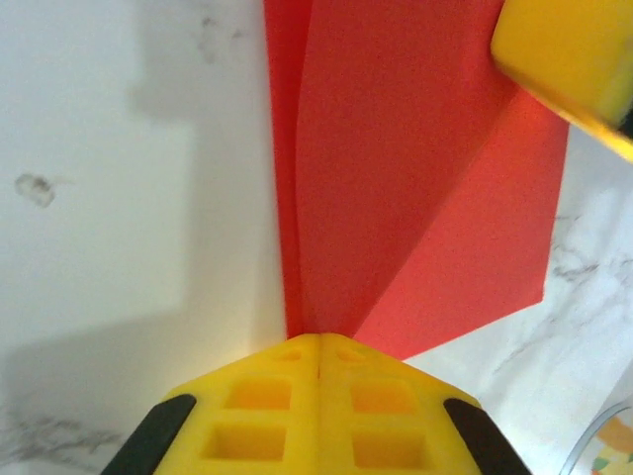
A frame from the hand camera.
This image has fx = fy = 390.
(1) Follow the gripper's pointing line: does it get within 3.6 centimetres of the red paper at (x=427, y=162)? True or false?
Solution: false
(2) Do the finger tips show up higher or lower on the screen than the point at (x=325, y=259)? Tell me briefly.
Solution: In the picture, the finger tips appear lower than the point at (x=325, y=259).
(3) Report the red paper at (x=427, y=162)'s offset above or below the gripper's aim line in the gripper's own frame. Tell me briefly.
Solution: You'd move 42 millimetres up.
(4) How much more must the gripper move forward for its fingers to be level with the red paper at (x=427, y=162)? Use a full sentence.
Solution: In the gripper's forward direction, the gap from the tips to the red paper at (x=427, y=162) measures 23 millimetres.
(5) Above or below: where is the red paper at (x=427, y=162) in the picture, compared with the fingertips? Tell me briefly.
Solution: In the picture, the red paper at (x=427, y=162) is above the fingertips.
